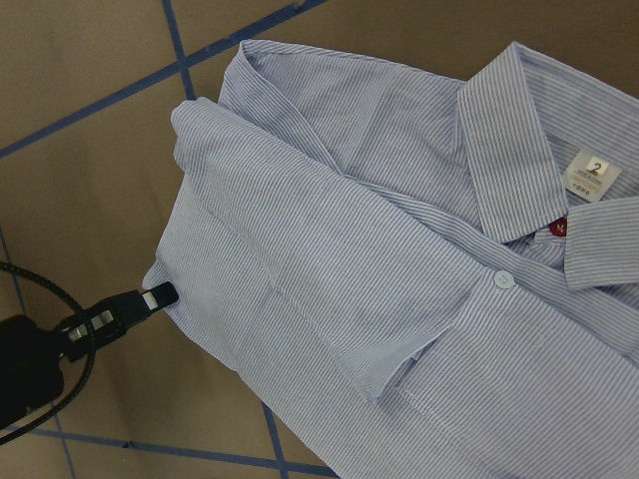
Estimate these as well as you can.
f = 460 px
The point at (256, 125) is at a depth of 39.0cm.
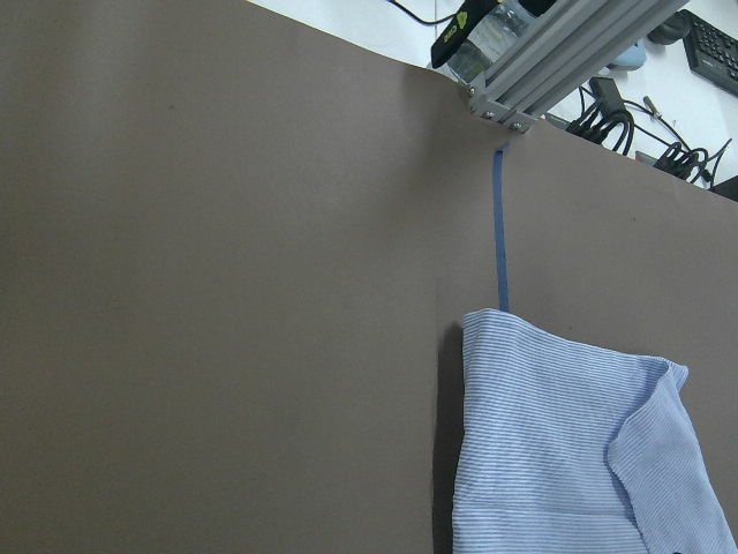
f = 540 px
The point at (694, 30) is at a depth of 100.4cm.
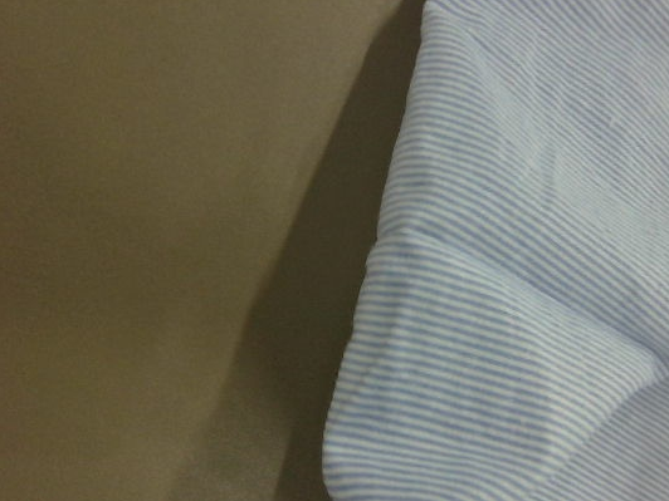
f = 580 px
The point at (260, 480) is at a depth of 16.5cm.
